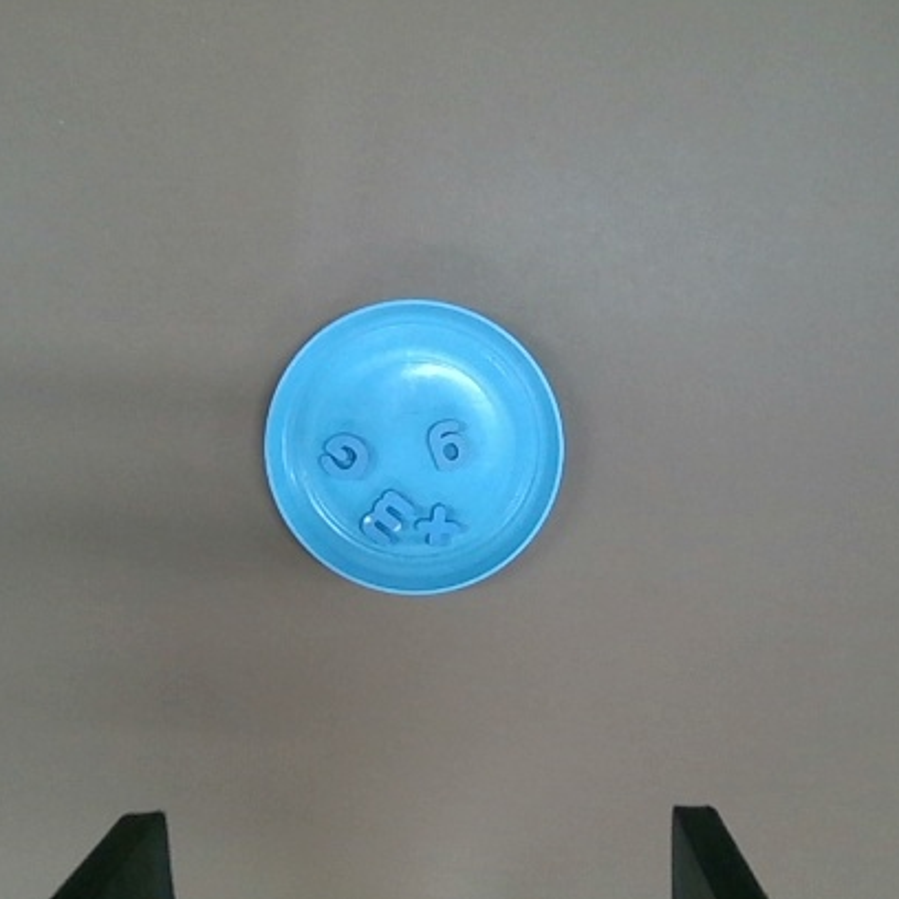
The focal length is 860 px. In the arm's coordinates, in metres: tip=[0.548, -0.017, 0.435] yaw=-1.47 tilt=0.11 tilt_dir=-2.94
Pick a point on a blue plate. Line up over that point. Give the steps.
Blue plate: pixel (415, 432)
Where the gripper would land: (446, 458)
Gap right in the image ~ -0.020 m
Gap up in the image ~ 0.017 m
Image right, in the arm's axes = (cos(yaw), sin(yaw)) = (cos(-1.47), sin(-1.47)) = (0.101, -0.995)
Image up, in the arm's axes = (-sin(yaw), cos(yaw)) = (0.995, 0.101)
Move = gap right * image right + gap up * image up = -0.020 * (0.101, -0.995) + 0.017 * (0.995, 0.101) = (0.015, 0.022) m
Goal = tip + move = (0.548, -0.017) + (0.015, 0.022) = (0.563, 0.005) m
Length of the move = sqrt(0.015**2 + 0.022**2) = 0.027 m
Lined up before the move (within 0.02 m)? 0.027 >= 0.02, so no
